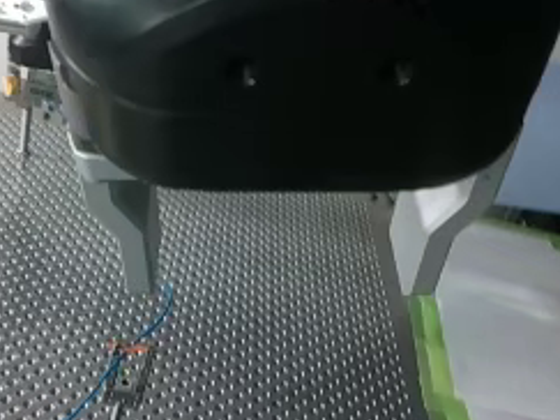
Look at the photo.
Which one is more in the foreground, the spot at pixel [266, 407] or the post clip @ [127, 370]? The post clip @ [127, 370].
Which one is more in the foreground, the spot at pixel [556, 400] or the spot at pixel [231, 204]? The spot at pixel [556, 400].
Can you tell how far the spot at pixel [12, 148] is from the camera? 95.4 centimeters.
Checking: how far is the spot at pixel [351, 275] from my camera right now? 94.2 centimeters.
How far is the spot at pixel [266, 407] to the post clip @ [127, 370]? 21.9 centimeters.
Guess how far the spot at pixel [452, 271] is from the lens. 103.4 centimeters.
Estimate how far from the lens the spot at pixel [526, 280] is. 107.6 centimeters.
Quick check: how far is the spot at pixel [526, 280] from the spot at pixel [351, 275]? 30.3 centimeters.
